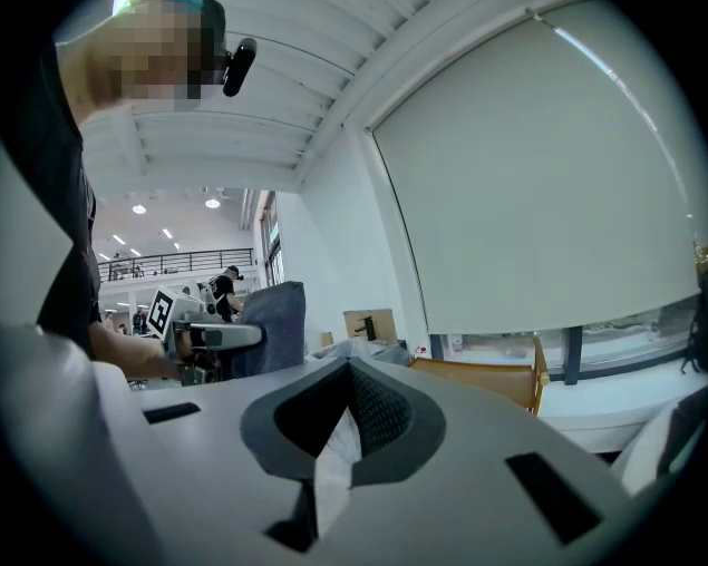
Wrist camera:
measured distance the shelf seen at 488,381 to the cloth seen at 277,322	34.2in.
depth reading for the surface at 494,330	31.4in.
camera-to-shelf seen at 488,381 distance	22.3in.
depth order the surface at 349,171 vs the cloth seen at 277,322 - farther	The surface at 349,171.
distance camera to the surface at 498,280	30.2in.
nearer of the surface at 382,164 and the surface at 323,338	The surface at 382,164.
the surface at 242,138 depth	50.3in.
